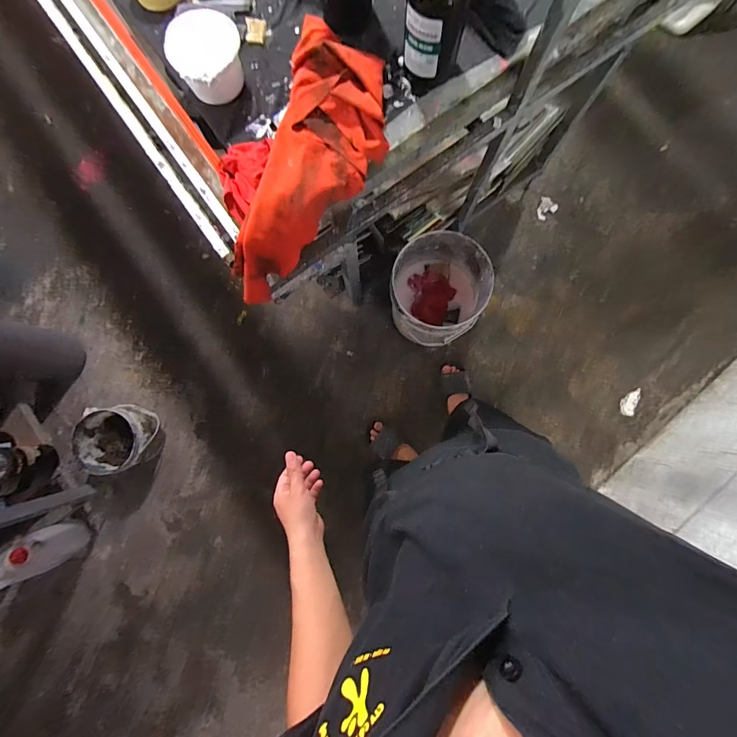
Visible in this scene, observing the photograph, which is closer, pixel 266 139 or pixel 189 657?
pixel 266 139

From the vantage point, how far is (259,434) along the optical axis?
56.54 inches

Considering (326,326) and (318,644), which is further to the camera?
(326,326)

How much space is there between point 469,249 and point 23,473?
151.4 centimetres

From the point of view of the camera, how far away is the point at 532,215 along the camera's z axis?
58.50 inches

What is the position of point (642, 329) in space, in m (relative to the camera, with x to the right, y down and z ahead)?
(1.046, -0.149, 1.422)

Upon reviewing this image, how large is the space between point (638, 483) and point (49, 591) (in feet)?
6.79

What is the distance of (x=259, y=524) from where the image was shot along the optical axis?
4.466ft

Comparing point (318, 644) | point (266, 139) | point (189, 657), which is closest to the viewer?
point (318, 644)

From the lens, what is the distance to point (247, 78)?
681 millimetres

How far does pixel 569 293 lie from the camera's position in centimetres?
146.4

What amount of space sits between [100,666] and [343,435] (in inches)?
46.73

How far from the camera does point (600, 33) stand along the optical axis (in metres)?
0.76

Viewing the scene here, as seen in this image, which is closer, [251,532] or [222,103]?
[222,103]

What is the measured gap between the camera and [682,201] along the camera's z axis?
1444mm

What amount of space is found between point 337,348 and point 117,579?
1142mm

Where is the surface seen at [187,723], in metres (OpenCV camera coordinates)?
(-0.629, 1.232, 1.295)

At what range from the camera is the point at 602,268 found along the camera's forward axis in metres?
1.47

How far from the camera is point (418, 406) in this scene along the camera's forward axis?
1425mm

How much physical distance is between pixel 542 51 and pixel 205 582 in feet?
5.71

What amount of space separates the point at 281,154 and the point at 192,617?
1528 millimetres

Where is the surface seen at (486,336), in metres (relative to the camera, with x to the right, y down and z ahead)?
(0.454, -0.122, 1.434)

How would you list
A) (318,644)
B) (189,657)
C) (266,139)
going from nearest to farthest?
(318,644) → (266,139) → (189,657)
